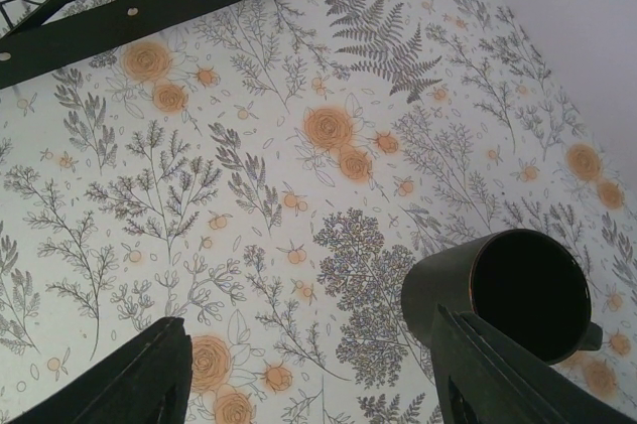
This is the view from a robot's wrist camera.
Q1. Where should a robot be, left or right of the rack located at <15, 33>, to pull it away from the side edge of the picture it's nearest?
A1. right

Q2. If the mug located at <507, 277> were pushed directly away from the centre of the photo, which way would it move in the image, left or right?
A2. right

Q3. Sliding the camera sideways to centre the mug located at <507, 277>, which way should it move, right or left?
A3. right

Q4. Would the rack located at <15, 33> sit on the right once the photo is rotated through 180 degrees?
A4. yes

